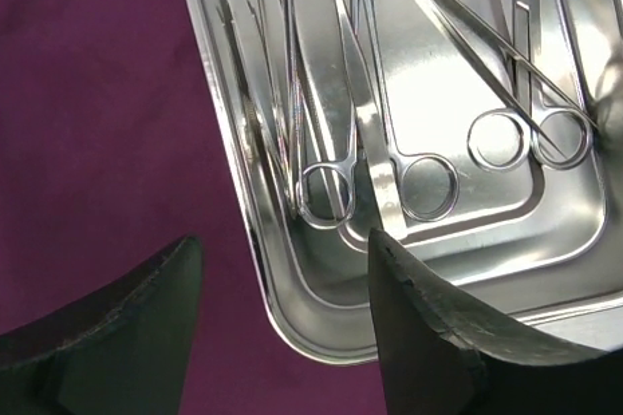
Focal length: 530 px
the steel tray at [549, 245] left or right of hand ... right
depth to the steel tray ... 0.237 m
